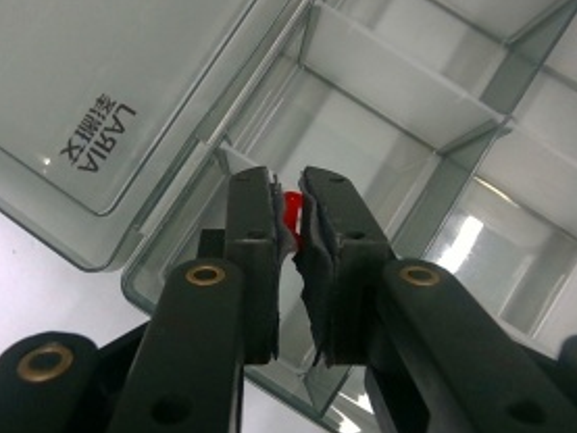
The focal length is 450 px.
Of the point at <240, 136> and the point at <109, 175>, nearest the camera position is the point at <109, 175>.
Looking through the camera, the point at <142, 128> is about fourteen centimetres away.
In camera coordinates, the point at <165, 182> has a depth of thirteen centimetres.
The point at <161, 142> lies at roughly fourteen centimetres from the camera.
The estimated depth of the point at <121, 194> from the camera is fourteen centimetres.
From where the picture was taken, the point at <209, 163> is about twelve centimetres away.
